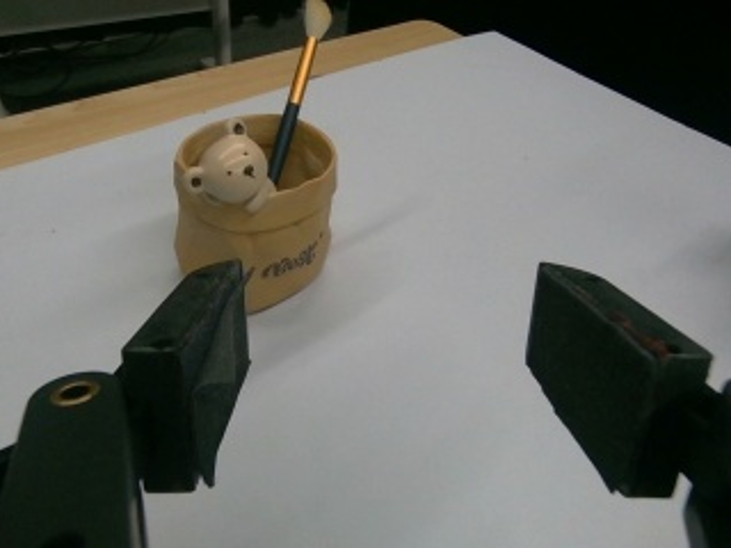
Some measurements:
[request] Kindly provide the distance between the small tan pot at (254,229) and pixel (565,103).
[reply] Roughly 39.6cm in a straight line.
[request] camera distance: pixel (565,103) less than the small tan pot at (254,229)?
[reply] No.
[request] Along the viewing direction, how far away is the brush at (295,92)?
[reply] Close to 25.1cm.
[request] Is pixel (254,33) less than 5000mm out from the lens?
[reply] Yes.
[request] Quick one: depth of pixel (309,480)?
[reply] Estimated at 21.2cm.
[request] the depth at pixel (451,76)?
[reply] It's about 50.2cm away.
